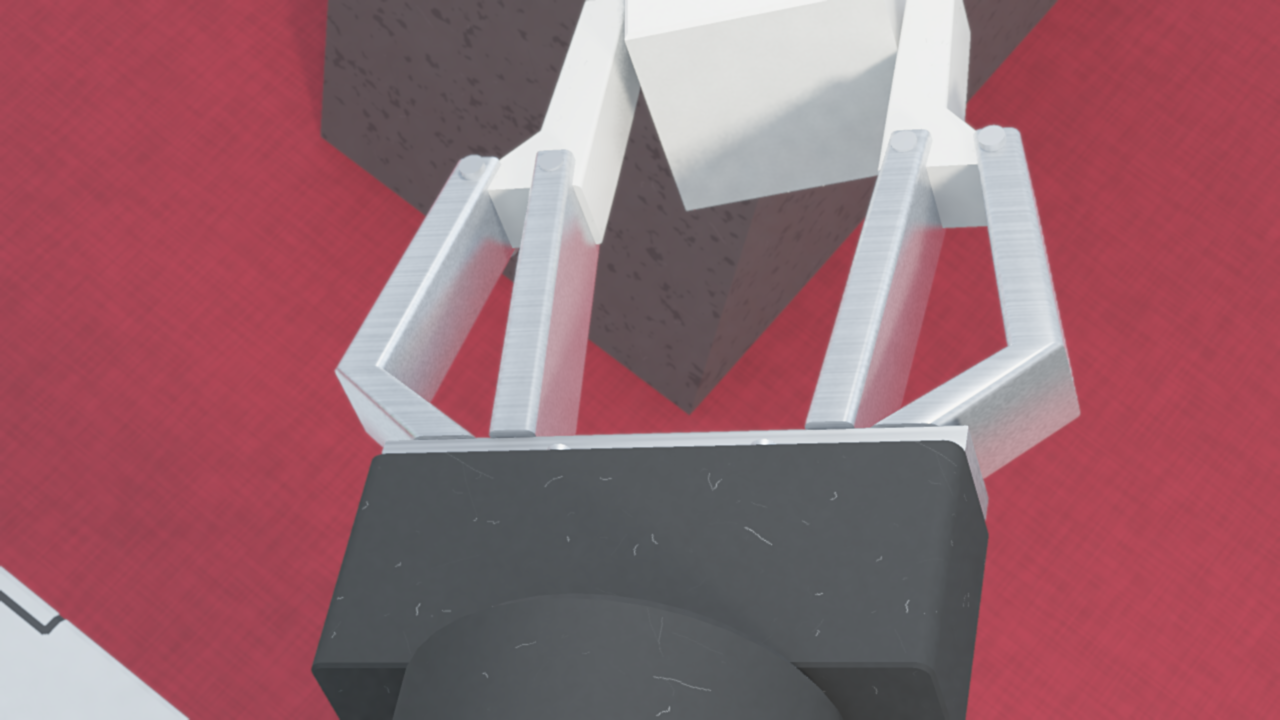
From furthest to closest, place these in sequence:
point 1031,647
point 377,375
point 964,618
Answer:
point 1031,647 → point 377,375 → point 964,618

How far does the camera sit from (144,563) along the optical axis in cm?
165.5

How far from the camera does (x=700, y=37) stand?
1.712 feet

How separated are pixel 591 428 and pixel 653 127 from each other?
10.13 inches

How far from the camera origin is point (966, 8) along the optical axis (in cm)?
165.5

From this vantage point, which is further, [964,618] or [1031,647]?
[1031,647]

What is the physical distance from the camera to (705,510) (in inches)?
18.10

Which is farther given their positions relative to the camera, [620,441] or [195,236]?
[195,236]

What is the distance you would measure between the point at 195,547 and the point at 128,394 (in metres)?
0.10

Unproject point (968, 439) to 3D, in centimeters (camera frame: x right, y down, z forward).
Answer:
(5.1, 1.2, 46.3)

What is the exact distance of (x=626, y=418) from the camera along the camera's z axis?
1.73m

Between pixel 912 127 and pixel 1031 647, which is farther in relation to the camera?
pixel 1031 647

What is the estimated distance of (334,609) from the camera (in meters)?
0.47

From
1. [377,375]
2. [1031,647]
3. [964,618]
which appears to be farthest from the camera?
[1031,647]

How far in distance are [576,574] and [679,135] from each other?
0.11 m

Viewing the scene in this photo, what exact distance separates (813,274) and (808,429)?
4.314 feet

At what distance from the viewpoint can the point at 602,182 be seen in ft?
1.75

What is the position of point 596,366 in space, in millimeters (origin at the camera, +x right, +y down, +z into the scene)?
(-25, 4, 1745)

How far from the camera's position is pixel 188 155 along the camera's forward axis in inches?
69.87

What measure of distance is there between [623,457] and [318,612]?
1.20 meters

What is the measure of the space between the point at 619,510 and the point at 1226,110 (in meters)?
1.48

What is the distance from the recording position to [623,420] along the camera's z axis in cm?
173.1

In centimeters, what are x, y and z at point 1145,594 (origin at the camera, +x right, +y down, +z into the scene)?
(29.1, 13.5, 172.3)
